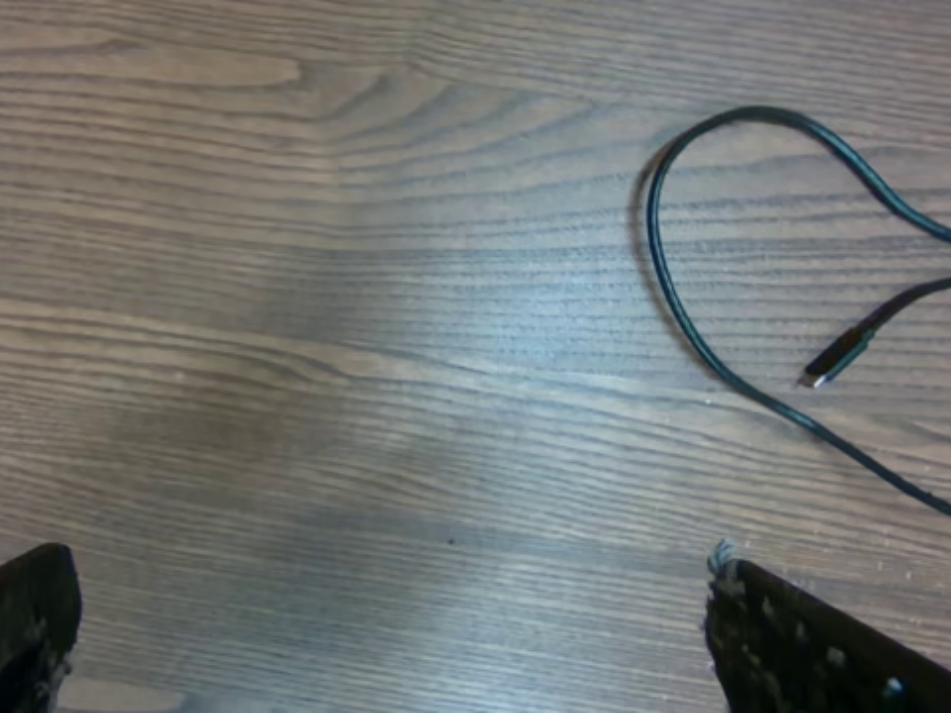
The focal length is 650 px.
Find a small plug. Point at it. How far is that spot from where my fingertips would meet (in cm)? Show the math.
Where the fingertips would meet: at (397, 585), depth ≈ 9.5 cm
Small plug: at (848, 345), depth ≈ 27.9 cm
Ahead = object depth - fingertip depth = 27.9 - 9.5 = 18.4 cm
Right of the fingertips ≈ 19.5 cm
Down from the fingertips ≈ -3.9 cm
Distance = sqrt(ahead^2 + right^2 + down^2) = sqrt(18.4^2 + 19.5^2 + (-3.9)^2) = 27.1 cm
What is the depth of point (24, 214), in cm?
28.6
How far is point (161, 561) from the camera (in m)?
0.283
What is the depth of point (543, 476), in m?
0.281
